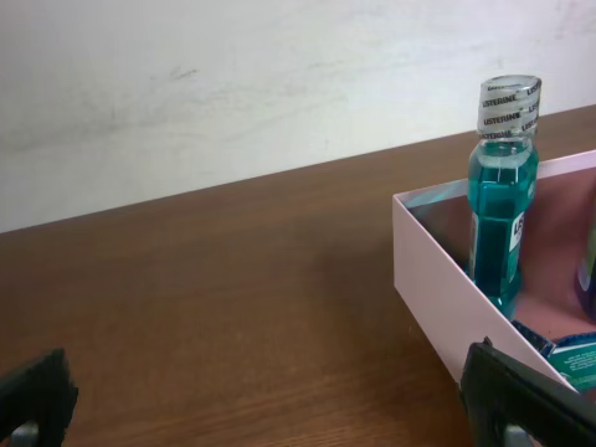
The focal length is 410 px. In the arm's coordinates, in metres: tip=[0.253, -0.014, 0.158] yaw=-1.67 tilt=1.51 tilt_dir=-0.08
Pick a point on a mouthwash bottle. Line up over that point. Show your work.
Mouthwash bottle: at (502, 168)
Where the gripper would land: below the image
Gap right in the image ≈ 0.132 m
Gap up in the image ≈ 0.157 m
Image right, in the arm's axes = (cos(yaw), sin(yaw)) = (cos(-1.67), sin(-1.67)) = (-0.099, -0.995)
Image up, in the arm's axes = (-sin(yaw), cos(yaw)) = (0.995, -0.099)
Move = gap right × image right + gap up × image up = 0.132 × (-0.099, -0.995) + 0.157 × (0.995, -0.099) = (0.143, -0.147) m
New position = tip + move = (0.253, -0.014) + (0.143, -0.147) = (0.396, -0.161) m
Length of the move = √(0.143² + (-0.147)²) = 0.205 m
Lined up before moving (within 0.02 m)? 0.205 ≥ 0.02, so no
